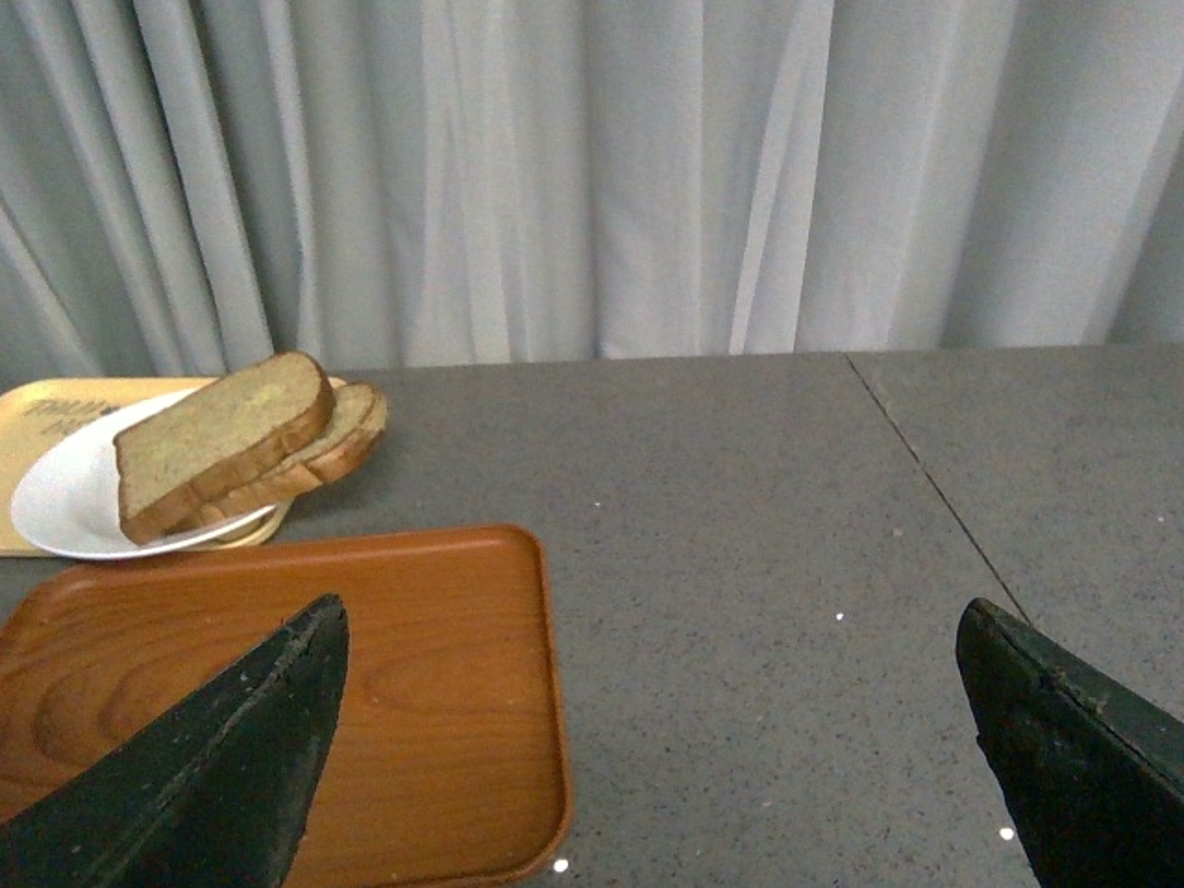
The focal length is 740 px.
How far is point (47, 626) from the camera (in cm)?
42.1
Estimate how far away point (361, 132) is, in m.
0.581
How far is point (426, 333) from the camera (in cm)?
67.4
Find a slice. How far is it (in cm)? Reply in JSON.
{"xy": [208, 444], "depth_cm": 46.4}
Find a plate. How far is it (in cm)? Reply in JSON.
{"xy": [63, 509], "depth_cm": 50.1}
